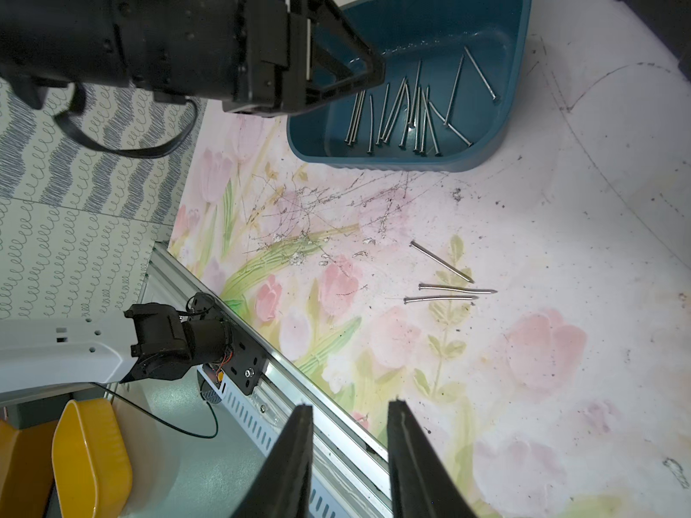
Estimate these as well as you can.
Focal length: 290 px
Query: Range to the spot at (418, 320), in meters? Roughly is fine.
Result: 0.31 meters
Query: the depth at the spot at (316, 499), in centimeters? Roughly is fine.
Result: 37 centimeters
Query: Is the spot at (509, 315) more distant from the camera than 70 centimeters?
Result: no
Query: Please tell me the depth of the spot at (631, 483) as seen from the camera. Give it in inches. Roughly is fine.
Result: 9 inches
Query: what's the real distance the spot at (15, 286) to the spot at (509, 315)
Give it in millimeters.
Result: 756 millimeters
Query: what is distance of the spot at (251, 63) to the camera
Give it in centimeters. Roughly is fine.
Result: 15 centimeters
